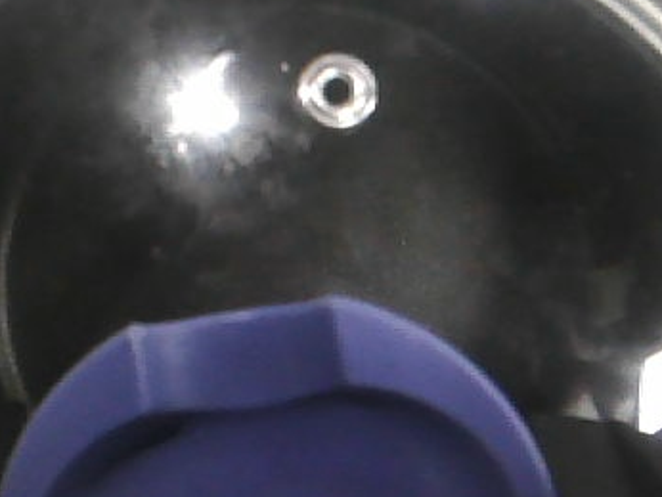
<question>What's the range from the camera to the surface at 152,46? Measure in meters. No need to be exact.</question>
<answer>0.19</answer>
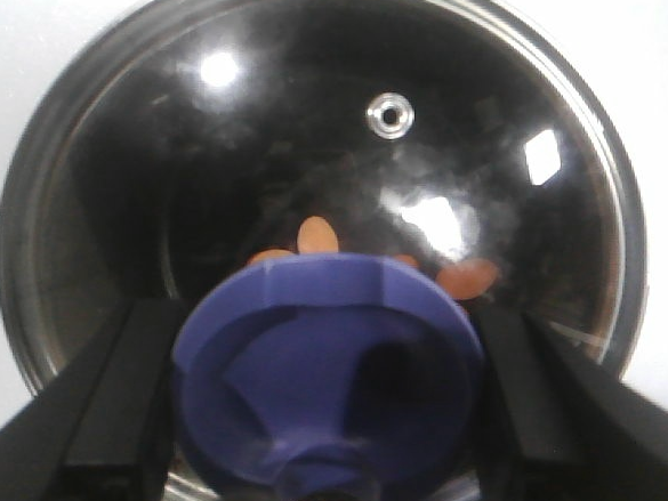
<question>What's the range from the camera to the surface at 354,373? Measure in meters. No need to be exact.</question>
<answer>0.09</answer>
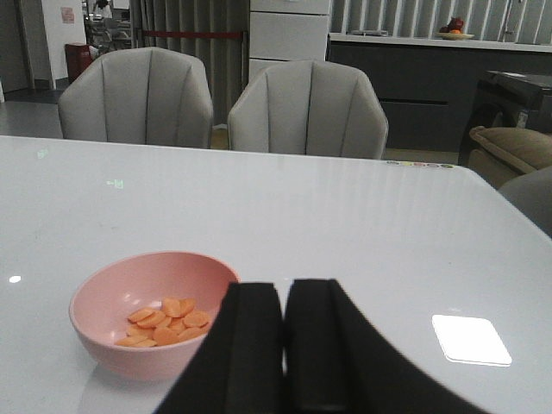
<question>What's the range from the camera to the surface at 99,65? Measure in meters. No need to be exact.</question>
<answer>1.27</answer>
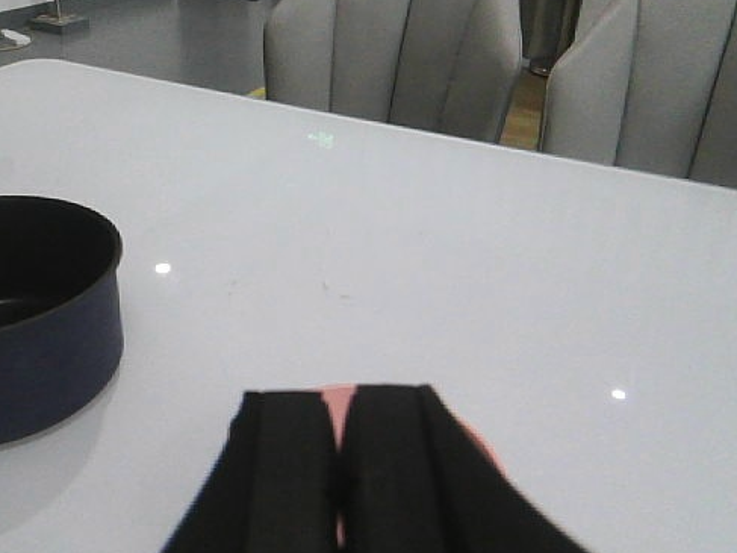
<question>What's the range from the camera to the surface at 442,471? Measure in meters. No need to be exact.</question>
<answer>0.09</answer>
